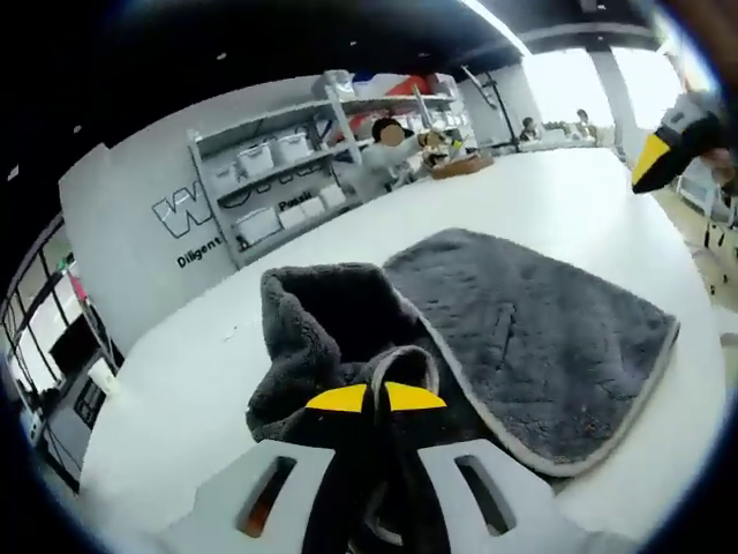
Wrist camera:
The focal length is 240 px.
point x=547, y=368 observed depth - 10.3 centimetres.
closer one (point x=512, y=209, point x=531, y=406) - Point x=531, y=406.
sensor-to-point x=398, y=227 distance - 44.7 centimetres.
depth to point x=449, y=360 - 14.4 centimetres.
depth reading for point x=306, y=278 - 16.3 centimetres.
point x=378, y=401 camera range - 10.2 centimetres.
